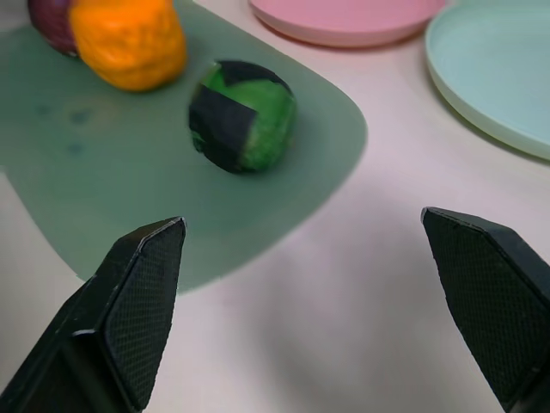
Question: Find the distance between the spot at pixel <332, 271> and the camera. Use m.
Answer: Somewhere near 0.169 meters.

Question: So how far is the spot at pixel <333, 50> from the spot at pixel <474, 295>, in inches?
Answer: Looks like 10.1 inches.

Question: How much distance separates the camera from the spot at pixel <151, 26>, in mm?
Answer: Looks like 213 millimeters.

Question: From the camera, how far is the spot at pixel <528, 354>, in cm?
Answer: The spot at pixel <528, 354> sits about 6.1 centimeters away.

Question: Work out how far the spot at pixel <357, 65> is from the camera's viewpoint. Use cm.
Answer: Estimated at 26.9 centimeters.

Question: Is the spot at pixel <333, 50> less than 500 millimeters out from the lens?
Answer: Yes.

